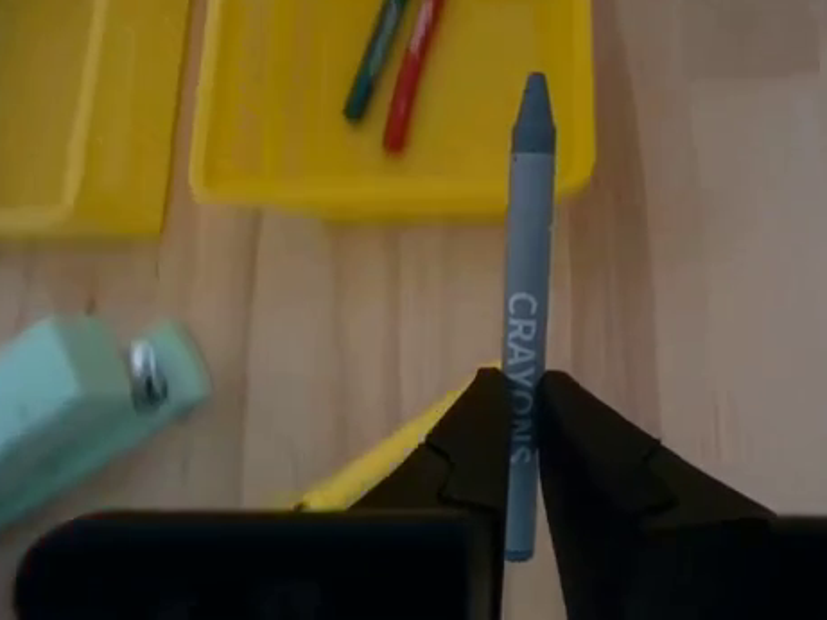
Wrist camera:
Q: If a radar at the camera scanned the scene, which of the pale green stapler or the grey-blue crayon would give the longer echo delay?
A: the pale green stapler
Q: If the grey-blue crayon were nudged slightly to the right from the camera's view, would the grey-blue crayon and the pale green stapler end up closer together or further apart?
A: further apart
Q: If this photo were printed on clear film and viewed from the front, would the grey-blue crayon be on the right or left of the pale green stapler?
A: right
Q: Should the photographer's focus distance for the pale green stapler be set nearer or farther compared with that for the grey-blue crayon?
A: farther
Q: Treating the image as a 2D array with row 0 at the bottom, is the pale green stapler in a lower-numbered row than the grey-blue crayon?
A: yes
